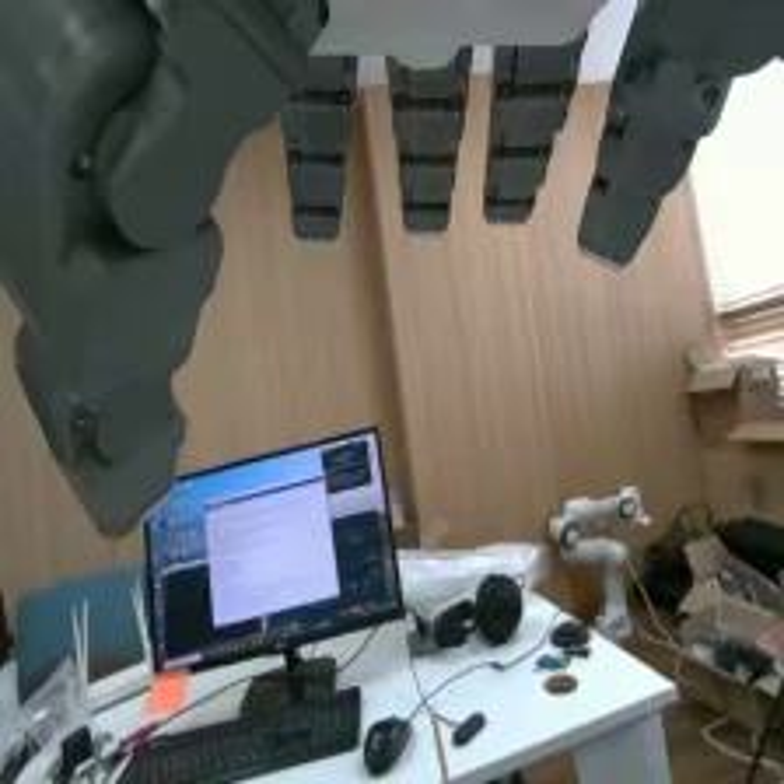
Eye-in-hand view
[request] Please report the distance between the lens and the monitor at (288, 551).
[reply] Depth: 105 cm.
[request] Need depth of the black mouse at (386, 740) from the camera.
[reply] Estimated at 75 cm.
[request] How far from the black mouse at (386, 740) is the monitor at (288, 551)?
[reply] My estimate is 40 cm.
